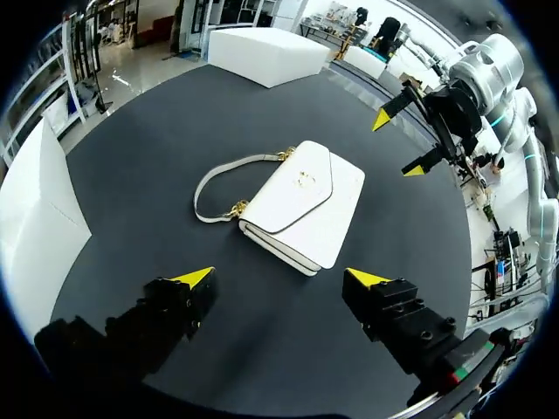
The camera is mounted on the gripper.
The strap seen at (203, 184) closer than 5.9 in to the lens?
No
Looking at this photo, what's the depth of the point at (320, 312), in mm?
245
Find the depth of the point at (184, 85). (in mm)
418
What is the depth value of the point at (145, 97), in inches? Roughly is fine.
14
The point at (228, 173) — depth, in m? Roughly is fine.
0.31
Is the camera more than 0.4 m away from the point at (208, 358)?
No
